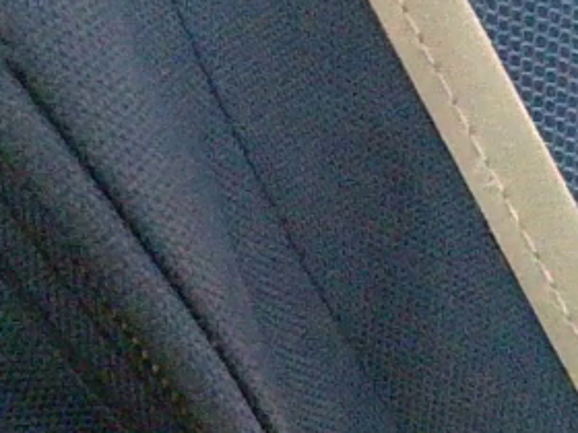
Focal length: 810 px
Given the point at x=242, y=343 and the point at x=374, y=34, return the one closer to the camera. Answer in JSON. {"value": "point at x=242, y=343"}
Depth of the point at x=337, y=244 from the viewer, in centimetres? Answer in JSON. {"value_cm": 10.1}
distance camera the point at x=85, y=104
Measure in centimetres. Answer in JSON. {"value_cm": 7.0}
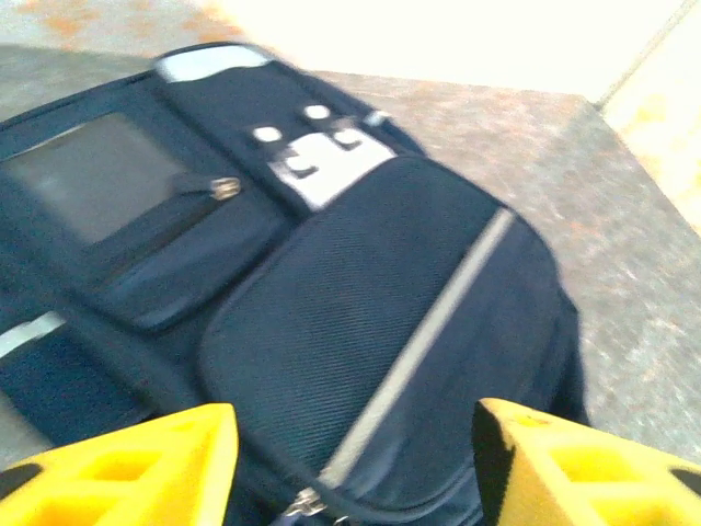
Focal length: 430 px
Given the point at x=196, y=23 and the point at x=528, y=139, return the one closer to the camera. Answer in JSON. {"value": "point at x=196, y=23"}
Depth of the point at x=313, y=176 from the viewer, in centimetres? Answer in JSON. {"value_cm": 31.5}
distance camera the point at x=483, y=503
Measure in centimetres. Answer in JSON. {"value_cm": 8.8}
